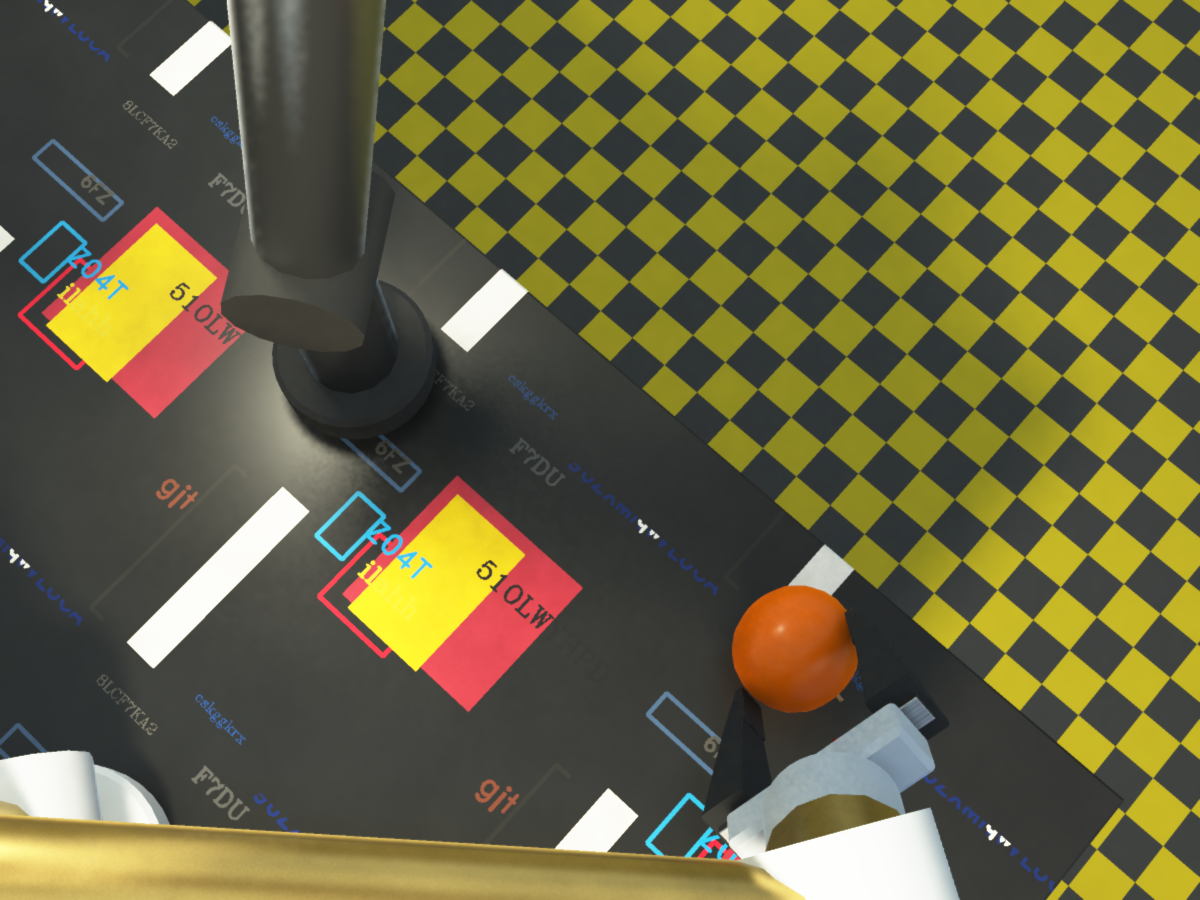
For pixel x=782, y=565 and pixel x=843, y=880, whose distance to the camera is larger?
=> Pixel x=782, y=565 is further.
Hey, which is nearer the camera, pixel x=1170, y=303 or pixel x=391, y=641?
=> That's pixel x=391, y=641.
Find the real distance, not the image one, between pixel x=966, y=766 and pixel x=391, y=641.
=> Roughly 38.1 cm in a straight line.
